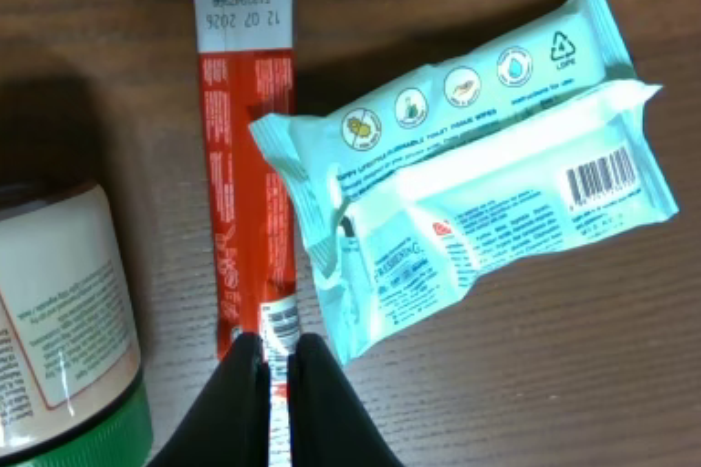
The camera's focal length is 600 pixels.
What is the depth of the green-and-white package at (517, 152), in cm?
20.4
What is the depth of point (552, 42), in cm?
19.0
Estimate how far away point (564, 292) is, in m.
0.218
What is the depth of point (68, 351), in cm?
14.9
